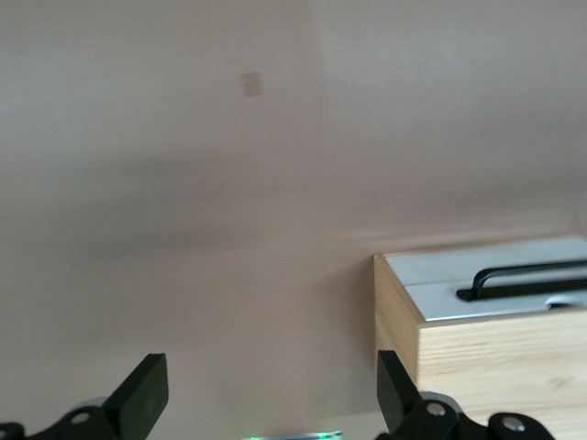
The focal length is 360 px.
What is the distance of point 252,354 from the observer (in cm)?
62.1

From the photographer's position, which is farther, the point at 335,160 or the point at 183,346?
the point at 183,346

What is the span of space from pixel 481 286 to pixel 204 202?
1.275ft

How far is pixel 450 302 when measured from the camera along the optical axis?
1.378 ft

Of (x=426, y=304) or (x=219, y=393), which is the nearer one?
(x=426, y=304)

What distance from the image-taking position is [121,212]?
1.731ft

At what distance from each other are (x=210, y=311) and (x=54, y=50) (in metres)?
0.427

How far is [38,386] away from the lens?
62.3cm

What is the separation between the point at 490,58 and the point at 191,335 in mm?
621

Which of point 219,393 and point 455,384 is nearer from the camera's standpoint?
point 455,384

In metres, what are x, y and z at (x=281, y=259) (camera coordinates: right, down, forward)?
(-0.024, 0.057, 0.565)

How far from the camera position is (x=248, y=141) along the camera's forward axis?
1.649 ft

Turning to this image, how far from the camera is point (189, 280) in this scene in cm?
56.9

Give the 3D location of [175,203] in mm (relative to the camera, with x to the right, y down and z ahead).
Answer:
(-179, -31, 527)

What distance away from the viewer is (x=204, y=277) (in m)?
0.569

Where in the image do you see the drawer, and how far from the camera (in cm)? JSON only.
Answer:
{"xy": [516, 280], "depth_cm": 43.3}

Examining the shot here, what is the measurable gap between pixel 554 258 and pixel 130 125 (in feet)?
2.063

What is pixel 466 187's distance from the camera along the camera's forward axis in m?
0.540
